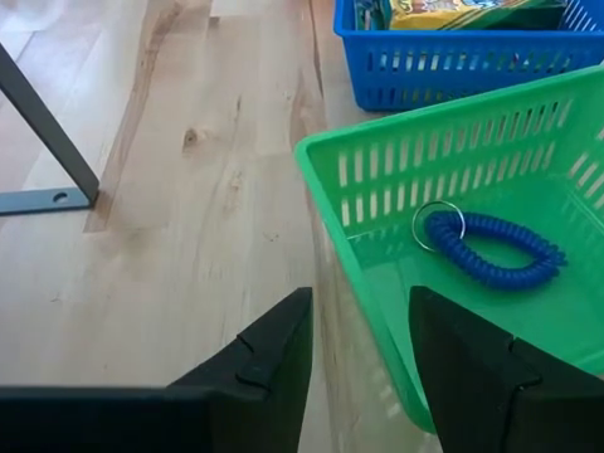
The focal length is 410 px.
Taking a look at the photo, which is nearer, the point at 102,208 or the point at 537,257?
the point at 537,257

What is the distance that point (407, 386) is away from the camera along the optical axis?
0.307ft

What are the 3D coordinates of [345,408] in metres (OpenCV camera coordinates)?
(0.016, 0.067, 0.148)

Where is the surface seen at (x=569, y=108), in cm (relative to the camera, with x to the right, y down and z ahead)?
(12.0, -5.3, 17.6)

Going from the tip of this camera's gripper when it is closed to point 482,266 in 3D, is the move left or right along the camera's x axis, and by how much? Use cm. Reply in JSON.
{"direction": "right", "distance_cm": 5.9}

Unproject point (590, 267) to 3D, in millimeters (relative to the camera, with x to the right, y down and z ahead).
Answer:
(130, 18, 174)

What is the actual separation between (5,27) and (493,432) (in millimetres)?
441

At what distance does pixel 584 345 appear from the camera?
0.154m

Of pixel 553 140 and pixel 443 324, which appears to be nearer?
pixel 443 324

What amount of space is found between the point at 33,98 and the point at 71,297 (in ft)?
0.282

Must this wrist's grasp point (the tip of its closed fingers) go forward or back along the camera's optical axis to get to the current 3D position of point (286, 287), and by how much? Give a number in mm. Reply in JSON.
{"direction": "forward", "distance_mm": 72}

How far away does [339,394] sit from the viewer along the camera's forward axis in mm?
151

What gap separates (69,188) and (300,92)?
5.77 inches

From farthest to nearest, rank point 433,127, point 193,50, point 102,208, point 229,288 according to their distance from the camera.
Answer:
1. point 193,50
2. point 102,208
3. point 229,288
4. point 433,127

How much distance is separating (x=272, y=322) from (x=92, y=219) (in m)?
0.167

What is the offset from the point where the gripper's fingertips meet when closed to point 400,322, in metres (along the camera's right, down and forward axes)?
(0.025, 0.020, 0.058)

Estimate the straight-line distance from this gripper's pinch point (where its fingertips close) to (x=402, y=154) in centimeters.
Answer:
8.0

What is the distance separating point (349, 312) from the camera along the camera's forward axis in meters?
0.171

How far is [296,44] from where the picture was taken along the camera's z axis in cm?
30.3

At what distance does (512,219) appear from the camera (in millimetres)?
190

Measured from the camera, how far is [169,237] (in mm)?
203

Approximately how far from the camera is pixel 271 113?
0.255m

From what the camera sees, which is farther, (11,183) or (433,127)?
(11,183)

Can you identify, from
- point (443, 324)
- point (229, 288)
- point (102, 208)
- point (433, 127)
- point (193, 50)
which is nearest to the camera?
point (443, 324)

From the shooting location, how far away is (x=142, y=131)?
0.834ft

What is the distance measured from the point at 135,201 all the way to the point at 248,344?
0.169m

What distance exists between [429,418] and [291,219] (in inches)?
4.95
